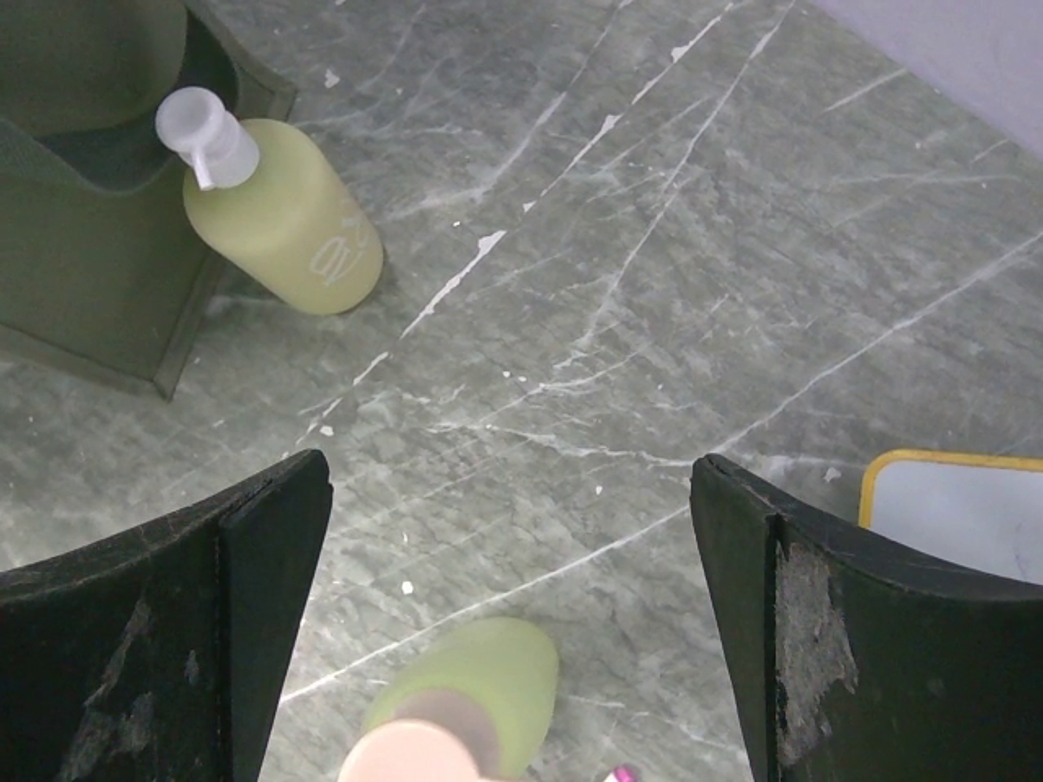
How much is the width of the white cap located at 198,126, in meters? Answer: 0.028
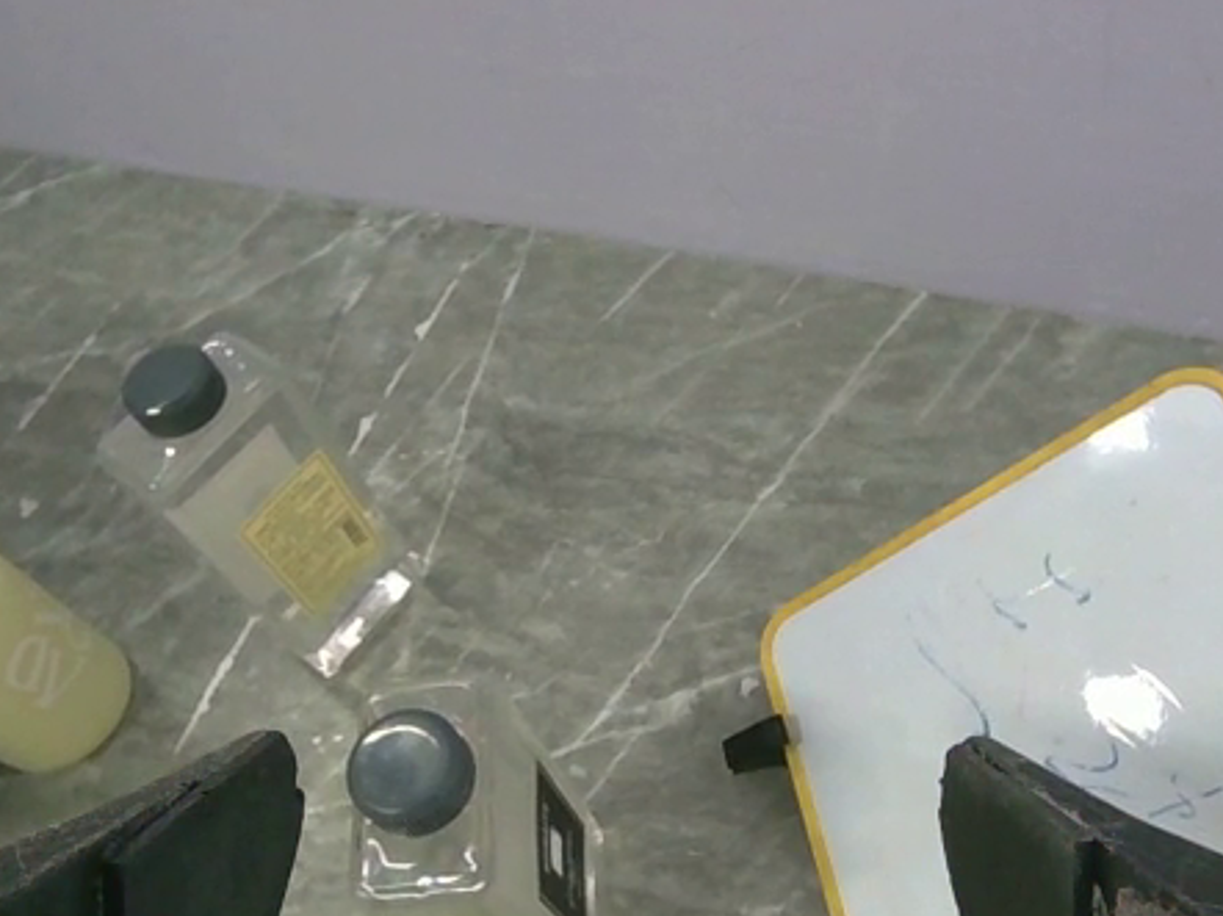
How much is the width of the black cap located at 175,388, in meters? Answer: 0.037
